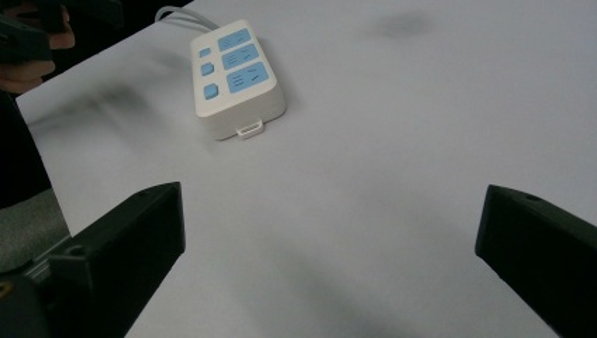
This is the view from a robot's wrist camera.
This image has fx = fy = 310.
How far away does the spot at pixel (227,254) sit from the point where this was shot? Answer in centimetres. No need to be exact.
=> Looks like 19 cm.
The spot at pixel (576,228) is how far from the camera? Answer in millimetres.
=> Depth: 61 mm.
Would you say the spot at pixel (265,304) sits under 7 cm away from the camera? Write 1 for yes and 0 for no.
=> 0
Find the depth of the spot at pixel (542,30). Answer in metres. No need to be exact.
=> About 0.24 m from the camera.
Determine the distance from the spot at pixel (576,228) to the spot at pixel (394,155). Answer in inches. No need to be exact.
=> About 6 in apart.
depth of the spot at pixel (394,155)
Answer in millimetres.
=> The spot at pixel (394,155) sits about 200 mm away.
